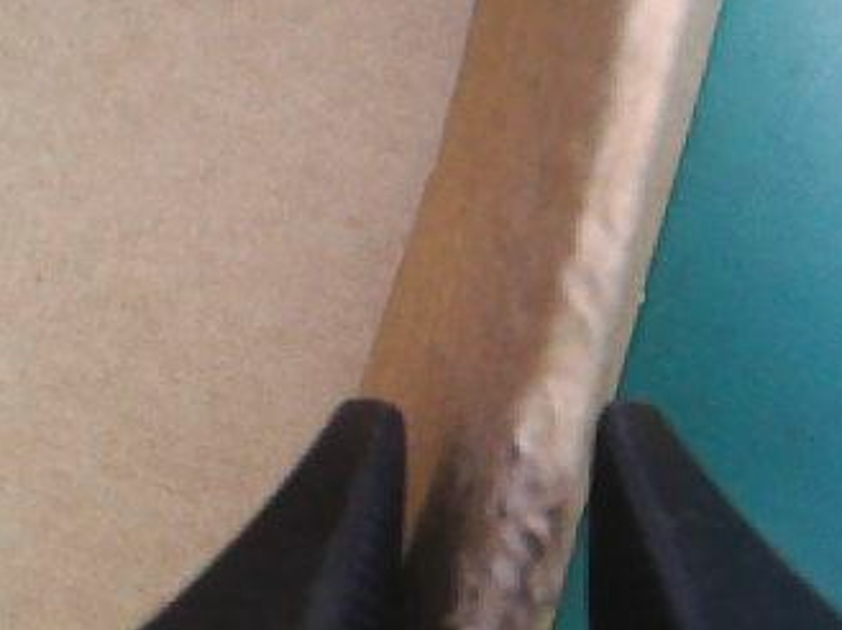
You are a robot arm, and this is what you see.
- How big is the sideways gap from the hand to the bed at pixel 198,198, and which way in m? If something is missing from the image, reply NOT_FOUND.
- NOT_FOUND
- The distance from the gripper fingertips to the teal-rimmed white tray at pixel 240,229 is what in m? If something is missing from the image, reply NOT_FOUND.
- NOT_FOUND
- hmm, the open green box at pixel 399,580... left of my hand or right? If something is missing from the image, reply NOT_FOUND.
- NOT_FOUND
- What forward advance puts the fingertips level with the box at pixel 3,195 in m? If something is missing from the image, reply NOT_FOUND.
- 0.091m
